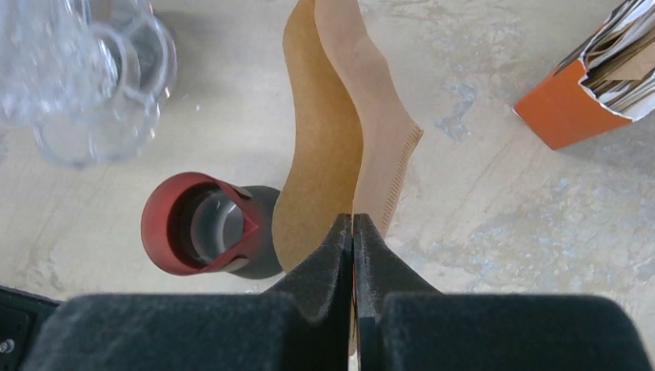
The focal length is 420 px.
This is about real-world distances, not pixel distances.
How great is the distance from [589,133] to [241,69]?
1.125ft

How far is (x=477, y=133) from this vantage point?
38.2 centimetres

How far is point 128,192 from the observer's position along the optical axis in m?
0.47

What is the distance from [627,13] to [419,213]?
0.720ft

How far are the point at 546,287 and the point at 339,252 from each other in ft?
1.03

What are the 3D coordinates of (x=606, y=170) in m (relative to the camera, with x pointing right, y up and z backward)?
(0.249, 0.013, -0.348)

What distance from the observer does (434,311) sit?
0.03 metres

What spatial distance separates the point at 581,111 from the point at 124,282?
452 mm

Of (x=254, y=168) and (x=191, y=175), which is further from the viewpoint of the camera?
(x=254, y=168)

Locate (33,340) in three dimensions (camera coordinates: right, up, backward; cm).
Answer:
(-30.9, -16.4, -45.8)

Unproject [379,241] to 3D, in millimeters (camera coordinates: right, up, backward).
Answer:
(14, -15, -113)

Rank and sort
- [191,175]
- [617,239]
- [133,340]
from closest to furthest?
[133,340], [191,175], [617,239]

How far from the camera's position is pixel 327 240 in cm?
11.3

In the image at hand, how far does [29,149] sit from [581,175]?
600 millimetres

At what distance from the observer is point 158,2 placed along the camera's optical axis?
1.638ft

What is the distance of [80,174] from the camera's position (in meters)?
0.48

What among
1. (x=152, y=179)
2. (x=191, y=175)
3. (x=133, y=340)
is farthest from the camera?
(x=152, y=179)

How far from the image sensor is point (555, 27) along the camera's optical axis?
37.9 centimetres

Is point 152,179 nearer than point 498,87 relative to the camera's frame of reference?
No

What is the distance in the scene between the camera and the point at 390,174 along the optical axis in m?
0.15

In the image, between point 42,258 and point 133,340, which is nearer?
point 133,340

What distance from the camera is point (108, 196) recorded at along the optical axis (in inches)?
18.52

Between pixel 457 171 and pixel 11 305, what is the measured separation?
1.608ft
